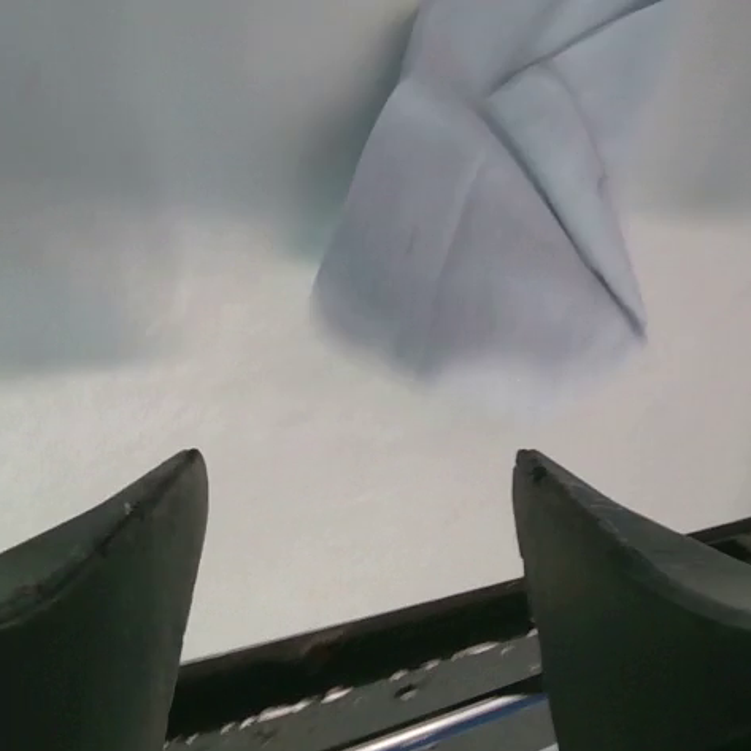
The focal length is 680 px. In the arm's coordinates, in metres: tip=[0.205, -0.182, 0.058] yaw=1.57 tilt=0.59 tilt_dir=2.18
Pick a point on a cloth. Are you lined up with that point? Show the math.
Cloth: at (477, 284)
Spot straight below the gripper: (272, 364)
Gap right in the picture ≈ 0.066 m
Gap up in the picture ≈ 0.010 m
Picture right, in the arm's axes = (cos(yaw), sin(yaw)) = (cos(1.57), sin(1.57)) = (0.001, 1.000)
Picture up, in the arm's axes = (-sin(yaw), cos(yaw)) = (-1.000, 0.001)
Move = gap right · picture right + gap up · picture up = 0.066 · (0.001, 1.000) + 0.010 · (-1.000, 0.001) = (-0.010, 0.066) m
Goal = tip + move = (0.205, -0.182) + (-0.010, 0.066) = (0.195, -0.116) m
Length of the move = √((-0.010)² + 0.066²) = 0.067 m
Lined up (within 0.02 m)? 0.067 ≥ 0.02, so no
